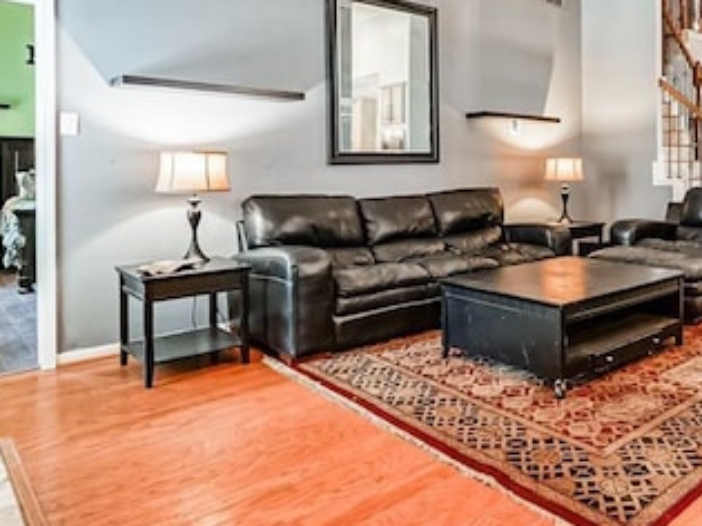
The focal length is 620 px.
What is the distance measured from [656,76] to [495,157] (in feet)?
6.14

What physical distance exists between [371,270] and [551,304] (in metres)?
1.38

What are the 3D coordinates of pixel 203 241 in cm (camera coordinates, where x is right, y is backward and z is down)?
(-94, -448, -17)

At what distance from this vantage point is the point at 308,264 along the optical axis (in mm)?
3740

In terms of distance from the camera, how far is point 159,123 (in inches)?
166

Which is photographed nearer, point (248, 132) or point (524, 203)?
point (248, 132)

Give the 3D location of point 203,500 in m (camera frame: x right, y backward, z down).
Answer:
(-0.47, -2.42, 0.80)

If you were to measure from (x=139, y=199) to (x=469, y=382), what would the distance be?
2374 mm

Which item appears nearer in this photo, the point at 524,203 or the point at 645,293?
the point at 645,293

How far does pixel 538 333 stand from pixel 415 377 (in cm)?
73

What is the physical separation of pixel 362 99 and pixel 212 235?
157 cm

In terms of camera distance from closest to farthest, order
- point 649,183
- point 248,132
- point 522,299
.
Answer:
1. point 522,299
2. point 248,132
3. point 649,183

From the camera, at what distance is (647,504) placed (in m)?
1.98

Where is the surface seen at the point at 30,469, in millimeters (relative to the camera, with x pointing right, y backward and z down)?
(-1183, -2829, 765)

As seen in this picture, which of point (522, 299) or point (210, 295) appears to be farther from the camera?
point (210, 295)

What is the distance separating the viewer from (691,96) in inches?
262

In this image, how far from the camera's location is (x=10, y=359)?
431 centimetres

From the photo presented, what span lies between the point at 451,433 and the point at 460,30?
13.0 ft

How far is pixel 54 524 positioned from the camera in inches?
94.1

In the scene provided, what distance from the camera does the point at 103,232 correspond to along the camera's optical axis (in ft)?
13.6

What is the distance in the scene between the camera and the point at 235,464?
8.77ft

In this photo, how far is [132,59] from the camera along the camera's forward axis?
4.06 metres

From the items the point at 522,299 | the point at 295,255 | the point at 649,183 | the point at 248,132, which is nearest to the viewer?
the point at 522,299
